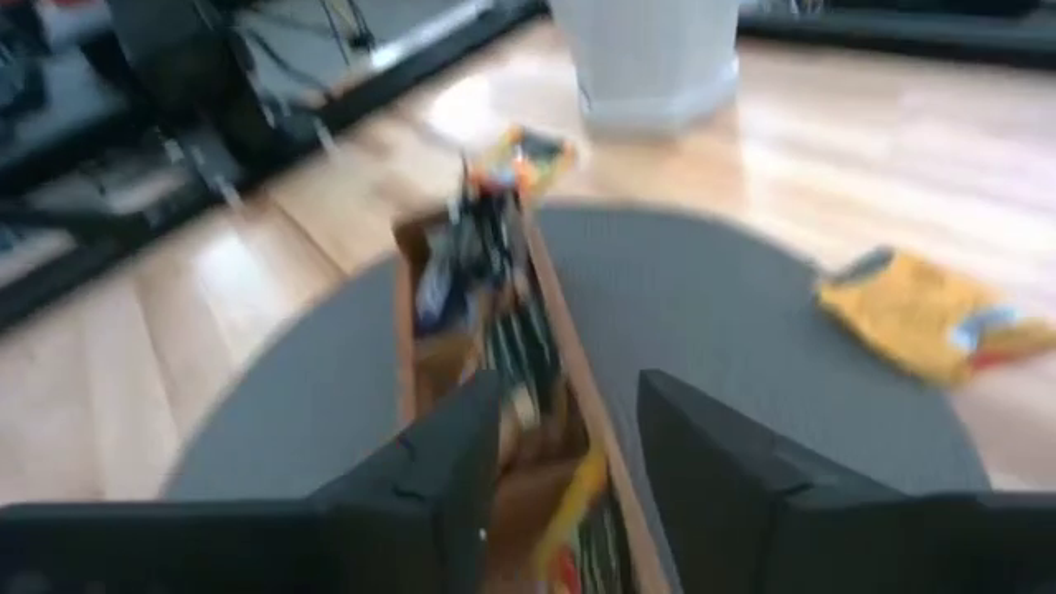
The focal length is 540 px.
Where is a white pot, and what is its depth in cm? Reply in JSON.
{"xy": [654, 55], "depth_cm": 35.8}
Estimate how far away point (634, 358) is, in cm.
26.4
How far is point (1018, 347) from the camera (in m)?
0.210
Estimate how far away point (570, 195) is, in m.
0.377
